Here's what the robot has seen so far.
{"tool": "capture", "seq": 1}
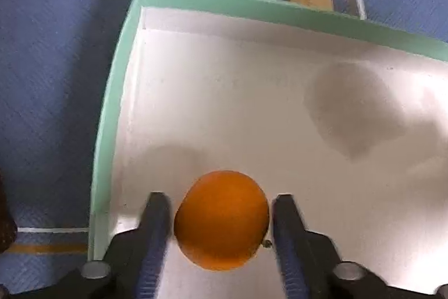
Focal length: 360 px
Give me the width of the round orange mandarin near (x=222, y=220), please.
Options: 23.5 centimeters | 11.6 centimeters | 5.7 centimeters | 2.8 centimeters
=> 2.8 centimeters
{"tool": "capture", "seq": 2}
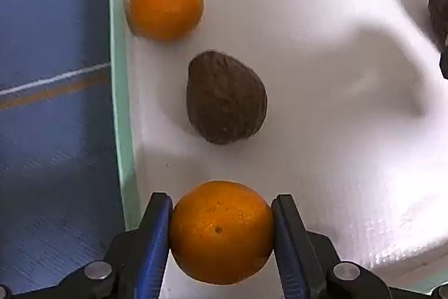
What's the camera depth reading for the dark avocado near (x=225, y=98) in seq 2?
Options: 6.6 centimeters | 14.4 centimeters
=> 14.4 centimeters
